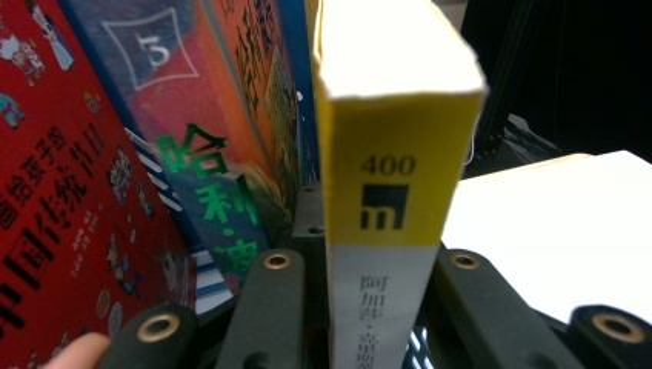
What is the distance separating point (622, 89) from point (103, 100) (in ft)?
4.264

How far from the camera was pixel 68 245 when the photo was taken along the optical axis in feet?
0.426

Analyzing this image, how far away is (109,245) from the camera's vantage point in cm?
16.1

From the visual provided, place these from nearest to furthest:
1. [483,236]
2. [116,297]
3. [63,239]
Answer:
[63,239] → [116,297] → [483,236]

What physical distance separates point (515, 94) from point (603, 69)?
31.0 centimetres

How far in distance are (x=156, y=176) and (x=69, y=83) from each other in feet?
0.353

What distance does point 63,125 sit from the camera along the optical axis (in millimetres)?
144

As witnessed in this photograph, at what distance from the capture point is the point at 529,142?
1.387 m

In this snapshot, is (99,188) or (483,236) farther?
(483,236)

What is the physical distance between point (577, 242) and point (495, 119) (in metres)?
1.188

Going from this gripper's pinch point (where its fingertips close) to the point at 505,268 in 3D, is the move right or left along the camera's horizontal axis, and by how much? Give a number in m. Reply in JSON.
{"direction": "right", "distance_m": 0.148}

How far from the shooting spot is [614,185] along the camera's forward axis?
1.215 ft

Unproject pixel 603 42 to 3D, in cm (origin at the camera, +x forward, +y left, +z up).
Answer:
(97.9, -82.2, 42.2)

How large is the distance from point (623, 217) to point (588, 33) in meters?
0.971

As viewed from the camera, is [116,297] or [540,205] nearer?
[116,297]

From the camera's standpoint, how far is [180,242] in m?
0.269

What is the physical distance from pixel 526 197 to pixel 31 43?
412 millimetres

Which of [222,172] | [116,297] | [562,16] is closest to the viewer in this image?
[222,172]

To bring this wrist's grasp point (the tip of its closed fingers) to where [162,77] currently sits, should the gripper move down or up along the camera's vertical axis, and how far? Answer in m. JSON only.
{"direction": "up", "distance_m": 0.025}

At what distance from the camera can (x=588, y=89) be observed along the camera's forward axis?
106.7 centimetres

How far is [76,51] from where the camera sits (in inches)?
6.60

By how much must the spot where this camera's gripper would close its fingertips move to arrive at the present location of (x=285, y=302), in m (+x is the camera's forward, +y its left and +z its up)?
(-0.054, 0.017, -0.014)

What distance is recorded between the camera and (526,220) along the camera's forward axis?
334 mm

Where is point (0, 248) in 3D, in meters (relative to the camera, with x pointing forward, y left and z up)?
(0.100, 0.098, -0.019)

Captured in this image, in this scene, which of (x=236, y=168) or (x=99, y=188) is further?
(x=99, y=188)

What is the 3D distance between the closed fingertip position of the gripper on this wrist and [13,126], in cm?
12.1

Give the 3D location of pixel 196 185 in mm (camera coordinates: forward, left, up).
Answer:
(67, 26, 0)
